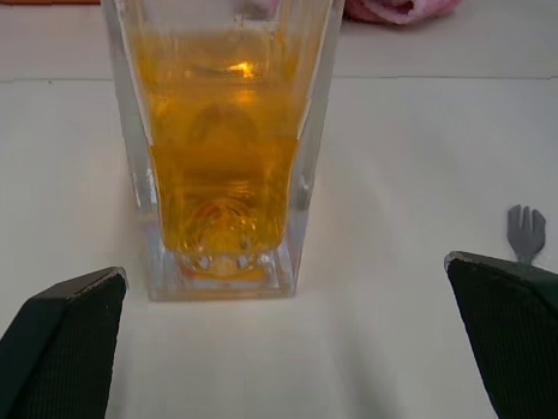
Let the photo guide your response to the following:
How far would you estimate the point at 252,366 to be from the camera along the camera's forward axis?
145 millimetres

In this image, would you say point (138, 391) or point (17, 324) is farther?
point (138, 391)

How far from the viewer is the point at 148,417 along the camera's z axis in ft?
0.421

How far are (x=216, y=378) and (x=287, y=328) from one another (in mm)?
30

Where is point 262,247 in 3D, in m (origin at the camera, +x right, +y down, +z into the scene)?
(-0.006, 0.014, 0.169)

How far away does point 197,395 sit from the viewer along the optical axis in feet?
0.443

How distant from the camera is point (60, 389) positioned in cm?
6.4

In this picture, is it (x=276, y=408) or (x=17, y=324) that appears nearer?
(x=17, y=324)

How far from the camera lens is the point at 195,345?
14.8 centimetres

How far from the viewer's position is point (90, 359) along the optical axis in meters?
0.076

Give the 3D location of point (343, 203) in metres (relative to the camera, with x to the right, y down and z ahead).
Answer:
(0.028, -0.002, 0.209)

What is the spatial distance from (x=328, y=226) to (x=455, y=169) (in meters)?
0.081

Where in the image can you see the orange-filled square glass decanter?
(221, 125)

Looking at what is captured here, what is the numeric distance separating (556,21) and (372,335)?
376 millimetres

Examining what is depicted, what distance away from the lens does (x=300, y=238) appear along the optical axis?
0.187 meters

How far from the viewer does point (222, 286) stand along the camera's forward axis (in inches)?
6.54

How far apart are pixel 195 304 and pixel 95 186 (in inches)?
3.15

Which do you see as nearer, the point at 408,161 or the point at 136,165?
the point at 136,165
